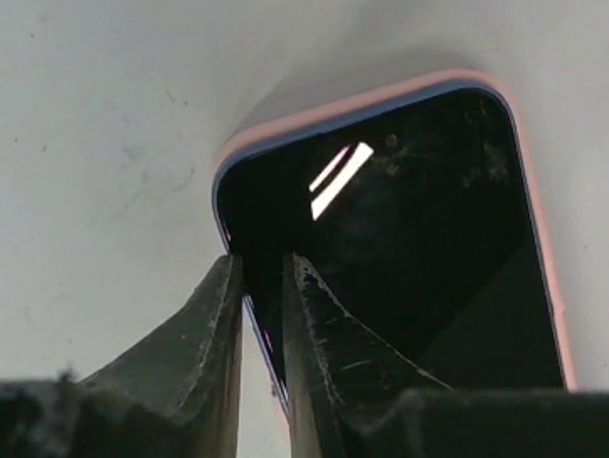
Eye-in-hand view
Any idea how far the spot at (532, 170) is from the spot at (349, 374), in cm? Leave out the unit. 11.3
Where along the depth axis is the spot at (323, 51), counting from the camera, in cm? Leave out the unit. 16.2
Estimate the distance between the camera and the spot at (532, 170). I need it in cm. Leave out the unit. 17.6
